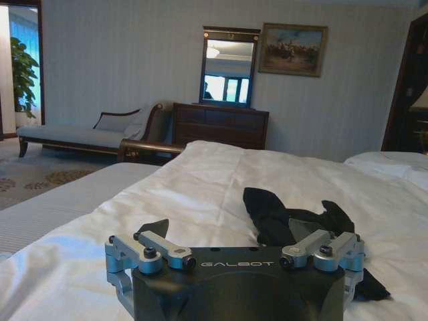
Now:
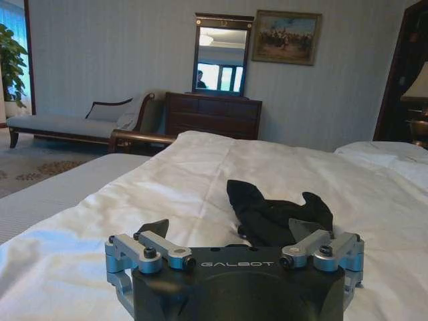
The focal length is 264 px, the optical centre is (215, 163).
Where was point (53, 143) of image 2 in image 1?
[61, 153]
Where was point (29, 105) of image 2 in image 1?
[38, 115]
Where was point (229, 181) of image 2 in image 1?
[246, 189]
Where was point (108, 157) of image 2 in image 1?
[117, 166]
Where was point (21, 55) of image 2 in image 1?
[33, 67]
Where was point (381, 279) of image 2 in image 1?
[412, 291]
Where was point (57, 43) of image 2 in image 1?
[67, 56]
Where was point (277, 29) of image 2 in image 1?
[284, 41]
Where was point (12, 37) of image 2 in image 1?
[24, 51]
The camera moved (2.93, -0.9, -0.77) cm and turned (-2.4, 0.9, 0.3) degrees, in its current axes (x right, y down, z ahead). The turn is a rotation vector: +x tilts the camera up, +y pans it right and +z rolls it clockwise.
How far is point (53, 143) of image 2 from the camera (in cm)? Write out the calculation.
Match in image 1: (61, 153)
Lens distortion: small
Without the rotation = (61, 153) rotated by (2.4, -0.9, -0.3) degrees = (55, 143)
Parallax in x = 55 - 53 = 2 px, too small to triangulate
Depth by eye ≈ 368.4 cm
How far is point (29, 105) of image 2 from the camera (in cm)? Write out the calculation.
Match in image 1: (38, 115)
Lens distortion: small
Without the rotation = (38, 115) rotated by (2.4, -0.9, -0.3) degrees = (30, 104)
Parallax in x = 30 - 29 = 1 px, too small to triangulate
Depth by eye ≈ 485.1 cm
